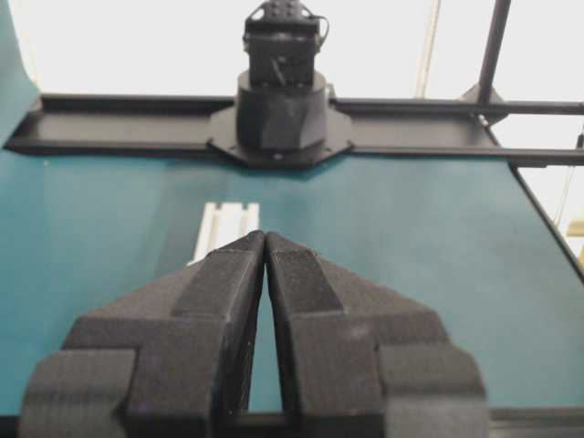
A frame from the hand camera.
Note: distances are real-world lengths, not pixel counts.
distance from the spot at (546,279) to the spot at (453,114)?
approximately 42.2 cm
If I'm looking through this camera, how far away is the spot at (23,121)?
approximately 88.5 cm
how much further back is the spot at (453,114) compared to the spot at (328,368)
approximately 84.0 cm
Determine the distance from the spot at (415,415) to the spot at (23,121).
approximately 92.4 cm
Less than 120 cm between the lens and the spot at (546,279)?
yes
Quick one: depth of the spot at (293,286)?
approximately 11.3 cm
